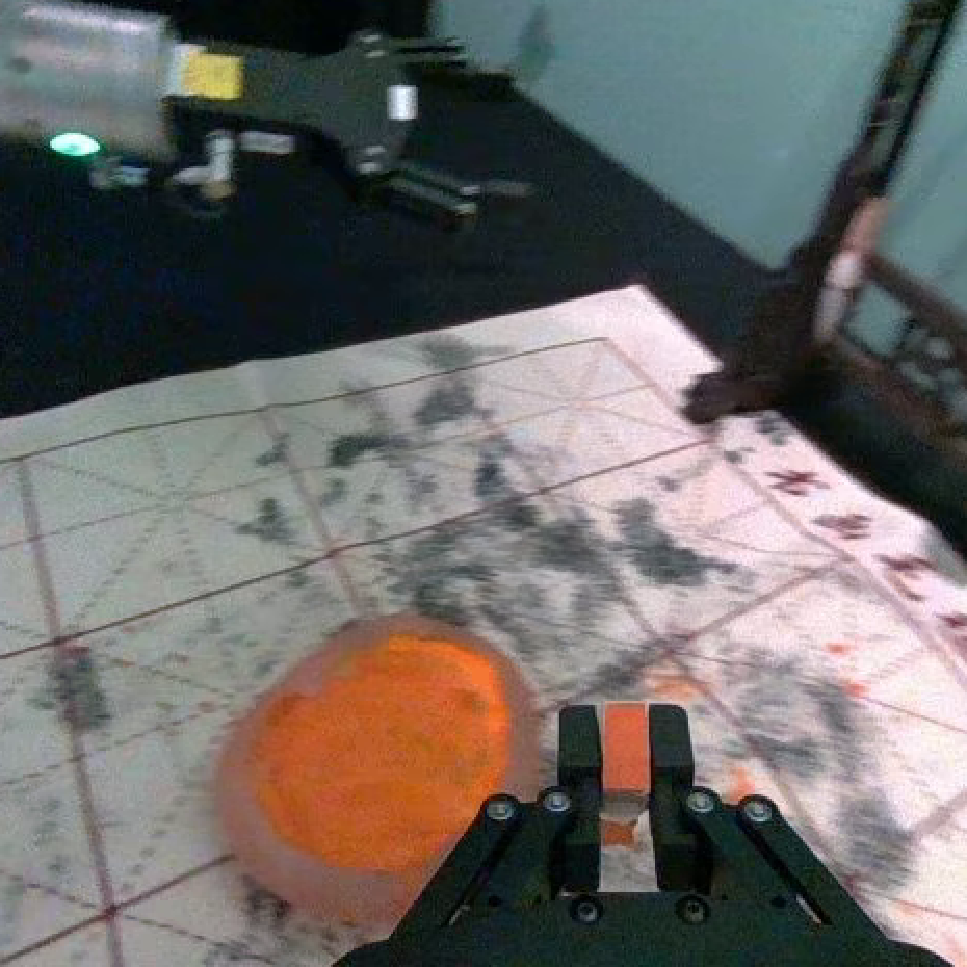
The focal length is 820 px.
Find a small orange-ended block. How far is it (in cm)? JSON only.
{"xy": [626, 778], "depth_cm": 14.5}
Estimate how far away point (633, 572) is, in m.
0.347
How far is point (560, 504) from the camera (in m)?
0.372
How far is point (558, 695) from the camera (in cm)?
29.8
